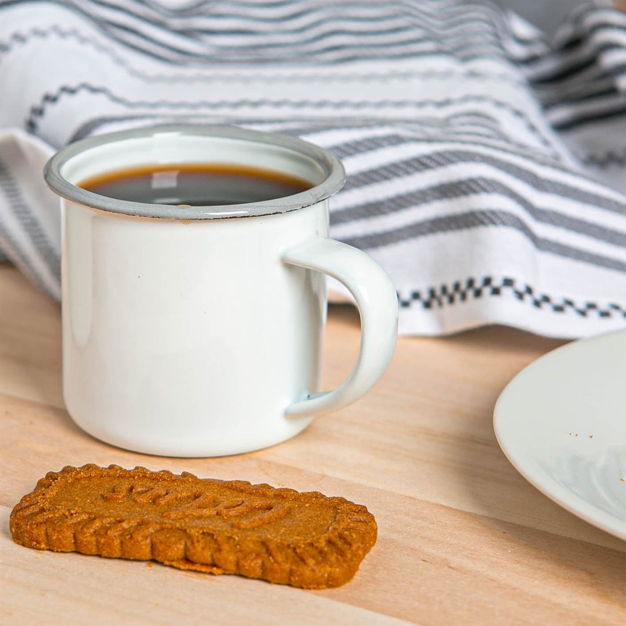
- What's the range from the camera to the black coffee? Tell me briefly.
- Close to 30.5 cm.
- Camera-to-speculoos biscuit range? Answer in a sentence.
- The camera is 25.1 cm from the speculoos biscuit.
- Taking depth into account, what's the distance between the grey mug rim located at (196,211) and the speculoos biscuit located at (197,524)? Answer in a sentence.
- It comes to 6.2 cm.
